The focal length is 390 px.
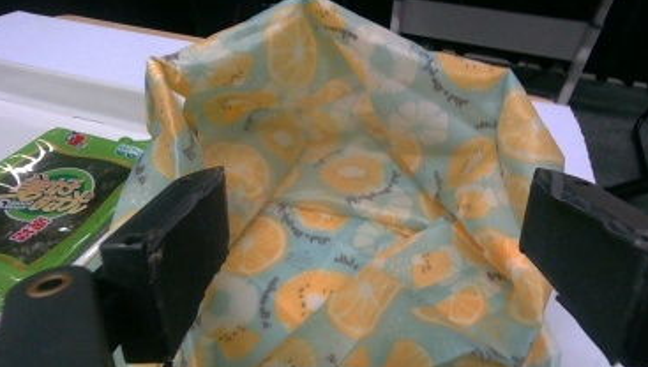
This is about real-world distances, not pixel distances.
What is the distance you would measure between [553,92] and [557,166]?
1861 mm

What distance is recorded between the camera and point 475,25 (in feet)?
5.091

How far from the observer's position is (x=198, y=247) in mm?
81

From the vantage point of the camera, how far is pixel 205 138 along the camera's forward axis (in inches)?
9.68

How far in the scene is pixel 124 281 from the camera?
0.066m

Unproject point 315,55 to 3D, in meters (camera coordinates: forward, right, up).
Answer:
(0.243, -0.005, 0.082)

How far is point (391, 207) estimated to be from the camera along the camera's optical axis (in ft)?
0.866

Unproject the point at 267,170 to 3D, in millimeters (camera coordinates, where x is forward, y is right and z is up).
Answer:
(270, -39, 9)

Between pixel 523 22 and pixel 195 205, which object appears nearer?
pixel 195 205

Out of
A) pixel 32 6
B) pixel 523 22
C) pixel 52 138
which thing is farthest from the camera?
pixel 523 22

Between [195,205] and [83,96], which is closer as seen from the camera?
[195,205]

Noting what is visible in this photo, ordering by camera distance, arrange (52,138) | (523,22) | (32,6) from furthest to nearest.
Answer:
(523,22) > (32,6) > (52,138)

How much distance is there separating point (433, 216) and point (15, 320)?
0.760 ft

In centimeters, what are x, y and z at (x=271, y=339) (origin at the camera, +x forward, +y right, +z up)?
(20.7, -2.8, -8.3)

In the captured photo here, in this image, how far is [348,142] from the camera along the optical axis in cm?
31.9

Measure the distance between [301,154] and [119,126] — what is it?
0.181 m

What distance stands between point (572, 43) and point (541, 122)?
1.609 metres

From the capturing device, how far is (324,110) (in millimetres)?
287

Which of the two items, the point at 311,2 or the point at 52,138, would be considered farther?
the point at 52,138

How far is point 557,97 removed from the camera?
5.282ft

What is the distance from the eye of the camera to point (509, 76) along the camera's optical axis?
9.02 inches

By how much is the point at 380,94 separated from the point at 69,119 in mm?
303
